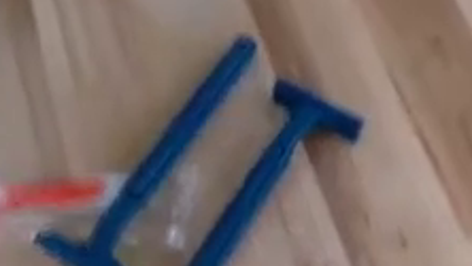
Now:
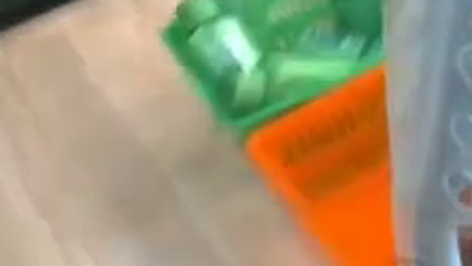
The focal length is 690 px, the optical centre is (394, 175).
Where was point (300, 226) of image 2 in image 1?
out of view
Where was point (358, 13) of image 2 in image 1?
out of view
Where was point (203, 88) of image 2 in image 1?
out of view
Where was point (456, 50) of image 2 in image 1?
out of view
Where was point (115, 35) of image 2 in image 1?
out of view
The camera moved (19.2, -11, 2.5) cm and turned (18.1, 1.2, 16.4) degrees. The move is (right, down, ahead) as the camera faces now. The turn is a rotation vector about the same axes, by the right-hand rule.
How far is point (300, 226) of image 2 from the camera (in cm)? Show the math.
Same point in image 1: out of view, so can't triangulate
Estimated depth ~ 36.8 cm
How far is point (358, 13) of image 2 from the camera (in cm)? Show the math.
Same point in image 1: out of view, so can't triangulate
Estimated depth ~ 43.1 cm
